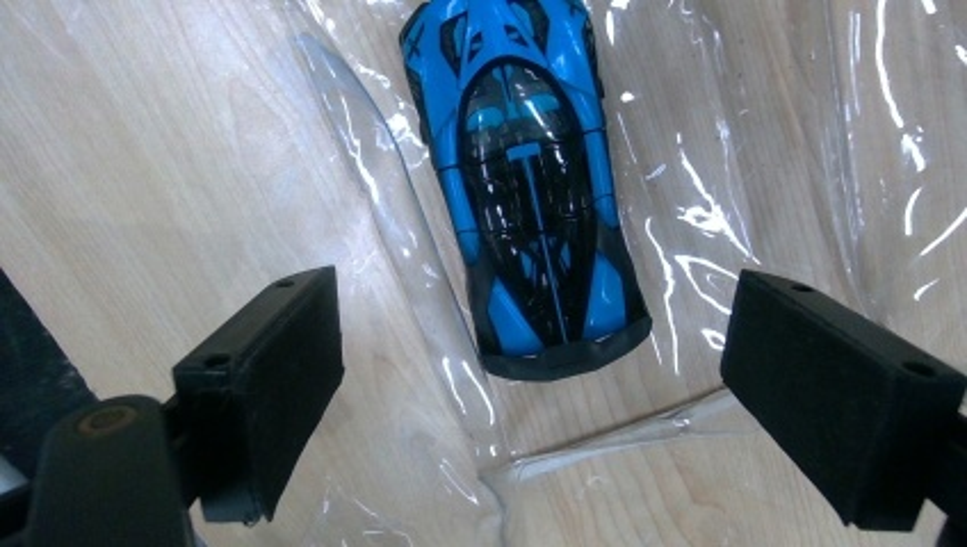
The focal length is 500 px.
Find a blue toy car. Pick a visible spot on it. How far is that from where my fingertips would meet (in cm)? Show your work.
Where the fingertips would meet: at (521, 302), depth ~ 11.2 cm
Blue toy car: at (498, 53), depth ~ 17.0 cm
Forward = object depth - fingertip depth = 17.0 - 11.2 = 5.8 cm
Right of the fingertips ~ -0.3 cm
Down from the fingertips ~ -8.2 cm
Total distance = sqrt(forward**2 + right**2 + down**2) = sqrt(5.8**2 + (-0.3)**2 + (-8.2)**2) = 10.0 cm
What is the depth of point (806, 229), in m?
0.22
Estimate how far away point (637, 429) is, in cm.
24.7
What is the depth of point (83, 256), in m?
0.21
